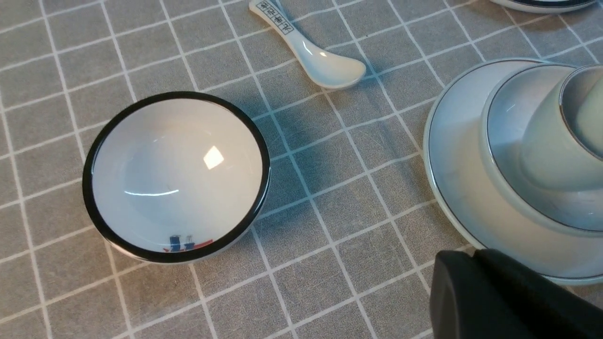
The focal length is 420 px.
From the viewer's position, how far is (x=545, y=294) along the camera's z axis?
89 mm

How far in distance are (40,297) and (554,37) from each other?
0.48 meters

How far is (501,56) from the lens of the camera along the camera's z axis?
1.263 ft

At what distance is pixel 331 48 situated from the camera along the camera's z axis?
37.9cm

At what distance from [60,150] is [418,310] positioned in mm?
296

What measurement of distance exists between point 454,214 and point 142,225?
0.22m

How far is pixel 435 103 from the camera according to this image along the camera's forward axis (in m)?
0.35

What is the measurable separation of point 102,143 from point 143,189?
0.130ft

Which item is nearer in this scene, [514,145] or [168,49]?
[514,145]

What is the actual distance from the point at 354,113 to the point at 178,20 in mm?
179

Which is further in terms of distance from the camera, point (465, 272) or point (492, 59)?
point (492, 59)

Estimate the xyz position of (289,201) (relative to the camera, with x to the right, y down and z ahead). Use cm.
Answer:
(-1.0, 2.1, 32.6)

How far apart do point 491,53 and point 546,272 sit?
0.647 ft

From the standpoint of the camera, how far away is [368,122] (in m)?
0.35

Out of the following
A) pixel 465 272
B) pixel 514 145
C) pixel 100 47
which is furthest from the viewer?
pixel 100 47

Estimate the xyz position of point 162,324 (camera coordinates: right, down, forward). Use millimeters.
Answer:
(-96, 102, 292)

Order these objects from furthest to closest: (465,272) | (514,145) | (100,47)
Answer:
(100,47) → (514,145) → (465,272)

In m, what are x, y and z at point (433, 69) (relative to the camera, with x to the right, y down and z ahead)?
(0.115, -0.092, 0.375)

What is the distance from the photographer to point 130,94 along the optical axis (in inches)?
13.92

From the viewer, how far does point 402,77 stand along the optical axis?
14.62 inches

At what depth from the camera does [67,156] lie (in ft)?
1.09

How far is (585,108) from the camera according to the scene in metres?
0.26

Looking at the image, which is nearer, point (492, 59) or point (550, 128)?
point (550, 128)
